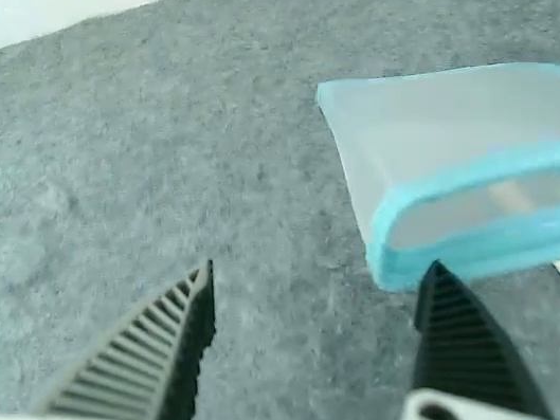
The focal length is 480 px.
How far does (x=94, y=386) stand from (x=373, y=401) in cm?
16.3

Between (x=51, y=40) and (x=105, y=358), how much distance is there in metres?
0.371

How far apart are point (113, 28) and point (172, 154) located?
0.464ft

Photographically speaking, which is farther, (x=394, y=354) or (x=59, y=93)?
(x=59, y=93)

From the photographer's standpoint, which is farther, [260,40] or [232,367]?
[260,40]

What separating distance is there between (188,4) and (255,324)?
25.8 centimetres

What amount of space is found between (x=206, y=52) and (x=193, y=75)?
0.84 inches

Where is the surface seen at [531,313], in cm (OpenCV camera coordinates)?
(11.3, 4.7, 22.1)

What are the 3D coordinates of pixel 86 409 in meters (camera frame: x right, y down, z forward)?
(-0.032, 0.033, 0.079)

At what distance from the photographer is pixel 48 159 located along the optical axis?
329 millimetres

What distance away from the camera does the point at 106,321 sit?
266 mm

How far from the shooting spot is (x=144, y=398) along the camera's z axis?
0.270 ft

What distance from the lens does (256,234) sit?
0.271 meters

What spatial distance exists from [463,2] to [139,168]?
237 millimetres

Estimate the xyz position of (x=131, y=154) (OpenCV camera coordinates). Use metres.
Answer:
(-0.100, -0.037, 0.318)

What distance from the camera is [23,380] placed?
0.259 m

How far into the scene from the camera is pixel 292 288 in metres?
0.250

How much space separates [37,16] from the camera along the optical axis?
1.275 feet

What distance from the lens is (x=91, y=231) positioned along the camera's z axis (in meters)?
0.298

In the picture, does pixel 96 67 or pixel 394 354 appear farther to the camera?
pixel 96 67

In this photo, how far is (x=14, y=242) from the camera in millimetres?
302
